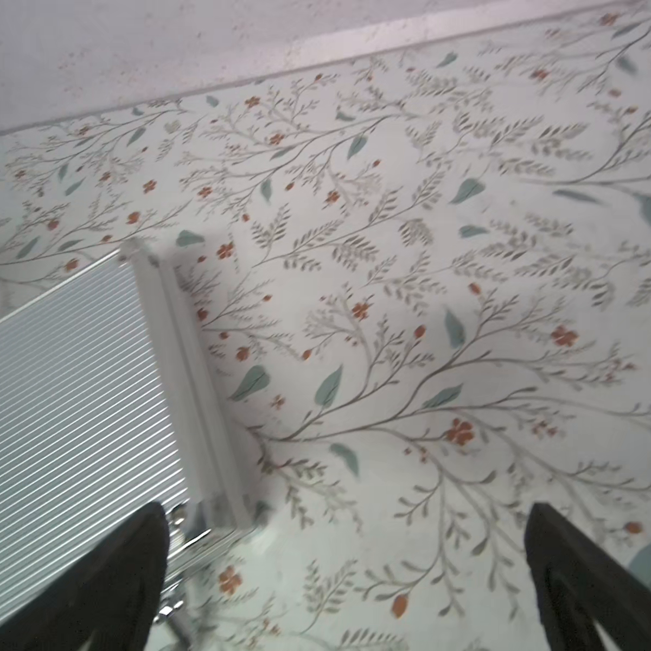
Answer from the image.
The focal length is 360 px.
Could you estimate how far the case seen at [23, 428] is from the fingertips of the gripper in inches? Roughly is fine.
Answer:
roughly 10 inches
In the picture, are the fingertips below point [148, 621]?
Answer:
no
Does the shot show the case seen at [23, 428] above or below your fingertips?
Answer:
above
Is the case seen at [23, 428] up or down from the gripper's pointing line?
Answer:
down
